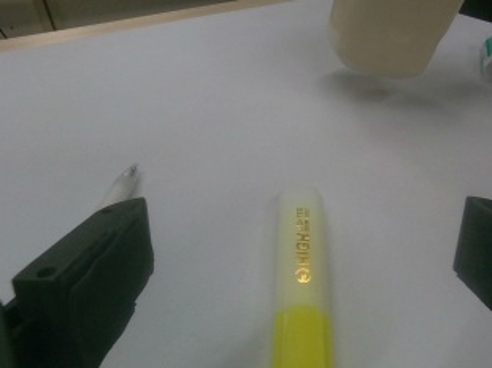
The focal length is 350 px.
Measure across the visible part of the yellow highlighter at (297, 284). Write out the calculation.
Actual size ≈ 2.3 cm
Opposite edges: (276, 284), (326, 284)
Size in pixels = 326 - 276 = 50 px
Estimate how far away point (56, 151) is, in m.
0.24
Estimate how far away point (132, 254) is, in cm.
7.8
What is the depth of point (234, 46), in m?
0.38
